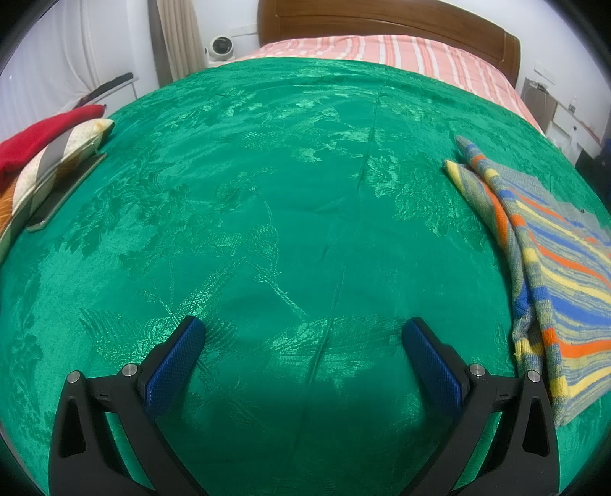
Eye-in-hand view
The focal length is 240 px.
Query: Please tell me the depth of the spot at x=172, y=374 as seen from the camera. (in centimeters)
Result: 6.8 centimeters
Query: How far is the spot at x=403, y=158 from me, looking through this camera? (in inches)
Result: 7.0 inches
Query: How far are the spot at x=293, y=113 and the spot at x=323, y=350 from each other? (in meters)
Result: 0.244 meters
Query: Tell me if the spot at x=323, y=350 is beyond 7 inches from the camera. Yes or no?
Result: no
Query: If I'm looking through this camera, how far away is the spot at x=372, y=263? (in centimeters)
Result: 11.4 centimeters
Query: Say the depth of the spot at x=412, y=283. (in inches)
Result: 4.2 inches
